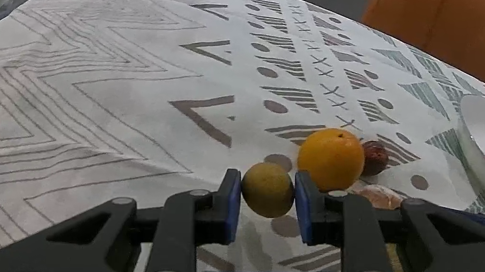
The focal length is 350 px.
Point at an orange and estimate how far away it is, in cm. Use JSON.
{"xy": [332, 155], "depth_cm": 20.8}
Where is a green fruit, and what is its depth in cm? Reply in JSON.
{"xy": [267, 185], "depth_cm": 13.6}
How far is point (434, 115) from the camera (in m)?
0.363
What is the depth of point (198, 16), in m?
0.333
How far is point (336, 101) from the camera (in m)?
0.301
